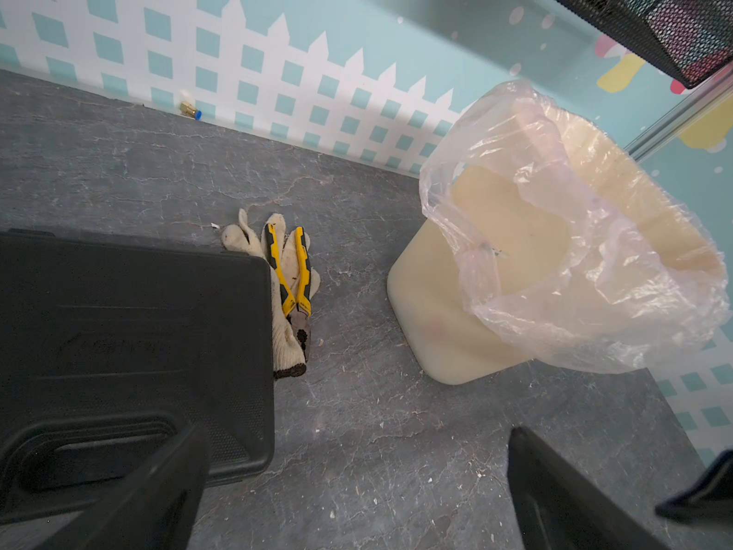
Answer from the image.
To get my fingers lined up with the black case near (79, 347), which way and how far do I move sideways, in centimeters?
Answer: left by 19.9 cm
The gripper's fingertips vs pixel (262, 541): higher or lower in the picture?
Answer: higher
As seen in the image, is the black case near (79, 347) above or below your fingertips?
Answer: above
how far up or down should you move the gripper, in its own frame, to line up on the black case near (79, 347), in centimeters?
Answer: down by 5.9 cm
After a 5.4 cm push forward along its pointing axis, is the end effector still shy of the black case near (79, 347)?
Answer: yes
